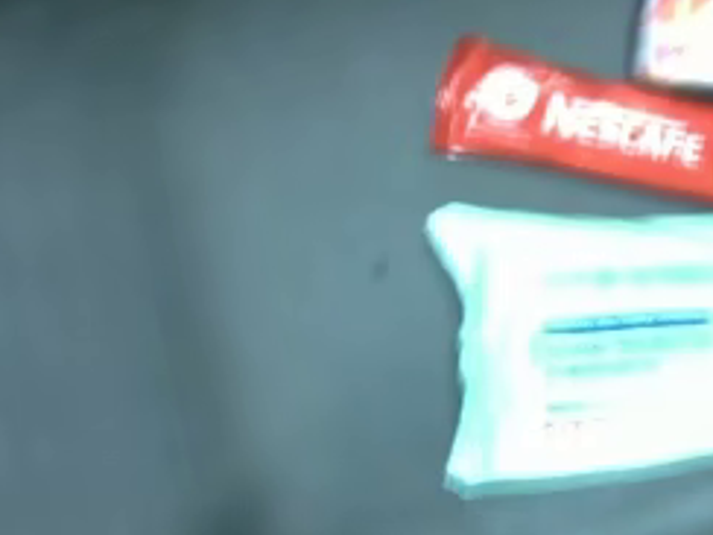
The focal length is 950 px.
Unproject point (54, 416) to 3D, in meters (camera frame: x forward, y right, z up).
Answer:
(0.292, -0.084, -0.043)

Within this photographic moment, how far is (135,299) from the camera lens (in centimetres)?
28.7

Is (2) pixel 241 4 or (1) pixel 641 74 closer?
(1) pixel 641 74

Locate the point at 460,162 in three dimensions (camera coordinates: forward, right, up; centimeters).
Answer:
(27.8, 3.1, 3.1)

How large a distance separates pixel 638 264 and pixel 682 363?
0.033m

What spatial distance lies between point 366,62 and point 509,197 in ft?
0.186

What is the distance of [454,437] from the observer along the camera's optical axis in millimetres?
285

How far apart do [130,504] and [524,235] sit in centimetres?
14.0

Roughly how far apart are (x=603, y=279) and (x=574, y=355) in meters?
0.024

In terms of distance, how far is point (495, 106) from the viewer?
0.269 metres

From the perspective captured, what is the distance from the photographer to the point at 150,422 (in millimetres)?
290

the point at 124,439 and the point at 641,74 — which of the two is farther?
the point at 124,439

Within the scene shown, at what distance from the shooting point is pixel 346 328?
0.285m

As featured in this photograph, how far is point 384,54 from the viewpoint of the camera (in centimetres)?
27.7

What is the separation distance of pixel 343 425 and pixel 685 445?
0.339ft

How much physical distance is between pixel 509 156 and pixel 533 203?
0.054 feet

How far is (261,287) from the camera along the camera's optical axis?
28.5cm

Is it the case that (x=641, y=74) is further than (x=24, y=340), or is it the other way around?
(x=24, y=340)

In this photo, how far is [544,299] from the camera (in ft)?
0.900

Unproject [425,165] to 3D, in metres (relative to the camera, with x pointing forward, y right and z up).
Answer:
(0.279, 0.021, 0.030)

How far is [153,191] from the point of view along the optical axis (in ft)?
0.932
